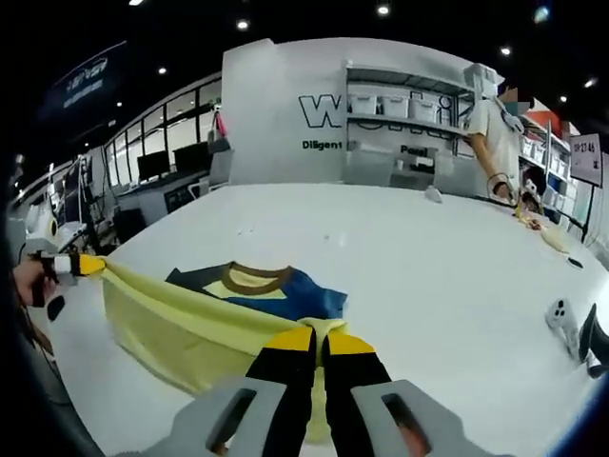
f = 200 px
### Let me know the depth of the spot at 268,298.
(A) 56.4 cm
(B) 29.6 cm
(B) 29.6 cm

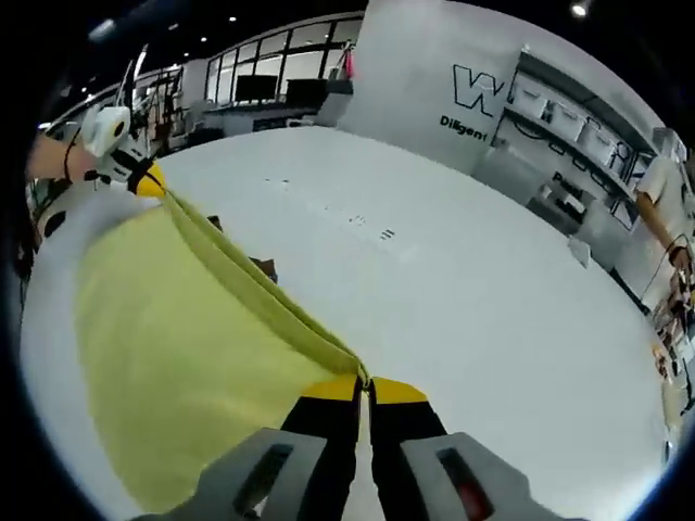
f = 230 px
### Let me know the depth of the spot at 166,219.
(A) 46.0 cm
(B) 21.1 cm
(B) 21.1 cm

